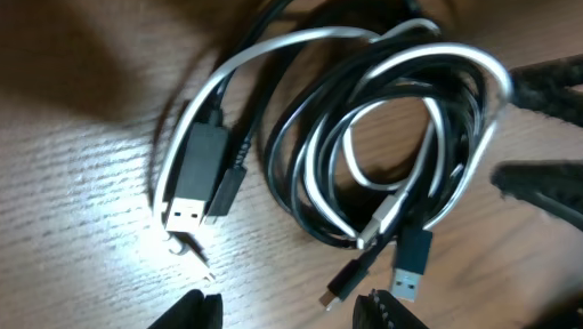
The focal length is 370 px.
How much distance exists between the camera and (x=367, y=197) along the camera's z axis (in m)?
0.181

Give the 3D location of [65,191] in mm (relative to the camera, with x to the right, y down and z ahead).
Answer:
(-72, 9, 117)

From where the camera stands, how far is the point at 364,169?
17.2 cm

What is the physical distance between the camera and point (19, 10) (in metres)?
0.093

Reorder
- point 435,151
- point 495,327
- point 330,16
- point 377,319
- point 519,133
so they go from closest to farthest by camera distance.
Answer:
1. point 377,319
2. point 330,16
3. point 435,151
4. point 519,133
5. point 495,327

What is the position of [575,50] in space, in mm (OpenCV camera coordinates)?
(156, -62, 205)

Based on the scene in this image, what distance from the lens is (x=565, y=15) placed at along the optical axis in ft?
0.616

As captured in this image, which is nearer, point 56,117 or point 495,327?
point 56,117

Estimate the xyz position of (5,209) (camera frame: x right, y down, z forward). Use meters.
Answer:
(-0.088, 0.014, 0.111)

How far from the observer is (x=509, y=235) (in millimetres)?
271

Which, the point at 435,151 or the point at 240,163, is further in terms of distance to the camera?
the point at 435,151

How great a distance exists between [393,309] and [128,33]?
10.1cm

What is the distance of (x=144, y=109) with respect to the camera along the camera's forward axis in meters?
0.117

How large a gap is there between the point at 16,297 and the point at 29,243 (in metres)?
0.023

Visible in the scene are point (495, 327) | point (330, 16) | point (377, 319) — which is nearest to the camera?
point (377, 319)

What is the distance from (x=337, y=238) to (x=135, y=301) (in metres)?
0.091

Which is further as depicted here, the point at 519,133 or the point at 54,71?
the point at 519,133

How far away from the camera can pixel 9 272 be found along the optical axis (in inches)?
4.74

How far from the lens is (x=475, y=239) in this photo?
0.823 feet

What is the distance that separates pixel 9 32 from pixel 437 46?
0.128 metres

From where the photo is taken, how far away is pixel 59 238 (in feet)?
0.403

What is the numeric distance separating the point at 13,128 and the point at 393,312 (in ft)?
0.366

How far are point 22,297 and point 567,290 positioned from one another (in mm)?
486
